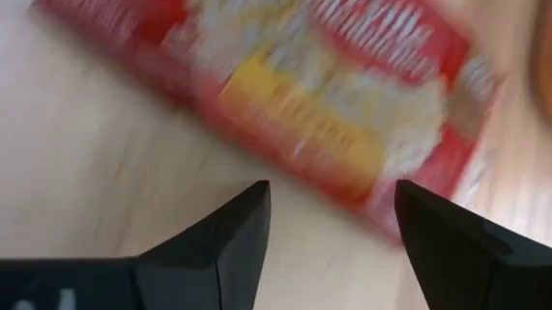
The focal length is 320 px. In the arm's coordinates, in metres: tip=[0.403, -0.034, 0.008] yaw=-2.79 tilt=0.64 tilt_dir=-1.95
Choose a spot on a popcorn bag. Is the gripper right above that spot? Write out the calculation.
Popcorn bag: at (316, 60)
Spot straight below the gripper: (329, 190)
Offset right in the image ≈ -0.007 m
Offset up in the image ≈ 0.045 m
Image right, in the arm's axes = (cos(yaw), sin(yaw)) = (cos(-2.79), sin(-2.79)) = (-0.939, -0.344)
Image up, in the arm's axes = (-sin(yaw), cos(yaw)) = (0.344, -0.939)
Move = offset right × image right + offset up × image up = -0.007 × (-0.939, -0.344) + 0.045 × (0.344, -0.939) = (0.022, -0.040) m
Target = tip + move = (0.403, -0.034) + (0.022, -0.040) = (0.425, -0.074) m
Distance to move = √(0.022² + (-0.040)²) = 0.046 m
Lined up (within 0.02 m)? 0.046 ≥ 0.02, so no
